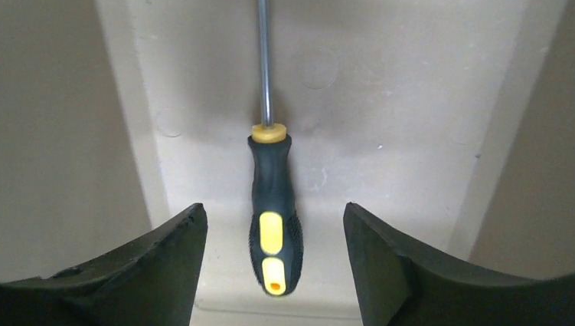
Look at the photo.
range to the spot at (x=519, y=2) (cm): 13.6
the spot at (x=459, y=221) distance from lens (cm): 19.0
distance camera to the bin floor near (x=390, y=98) (cm): 15.9
Euclidean the spot at (x=519, y=2)–the bin floor near (x=390, y=98) (cm): 6.0
extra depth of the spot at (x=489, y=127) over the spot at (x=354, y=4) (cm): 2.3
lens-to-spot at (x=14, y=104) distance (cm): 10.1
camera range to the spot at (x=243, y=135) (cm): 17.1
